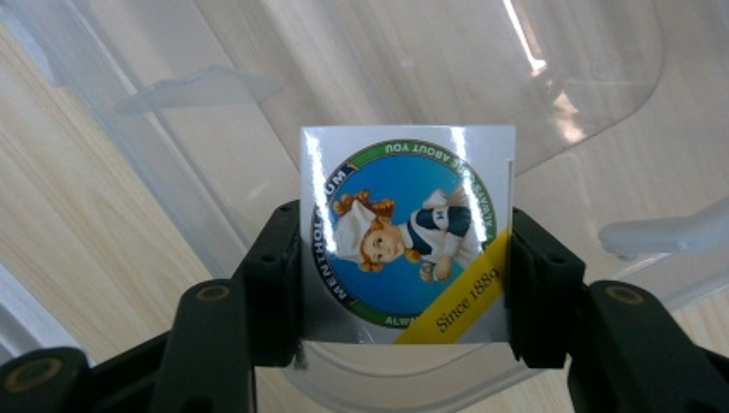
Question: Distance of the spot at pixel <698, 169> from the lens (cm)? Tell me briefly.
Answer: 18.8 cm from the camera.

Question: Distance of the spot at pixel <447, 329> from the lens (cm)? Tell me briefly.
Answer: 8.2 cm from the camera.

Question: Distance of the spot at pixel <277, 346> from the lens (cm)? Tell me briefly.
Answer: 7.6 cm from the camera.

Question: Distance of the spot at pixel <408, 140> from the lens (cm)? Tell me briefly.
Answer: 8.1 cm from the camera.

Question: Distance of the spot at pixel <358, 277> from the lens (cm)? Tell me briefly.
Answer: 8.2 cm from the camera.

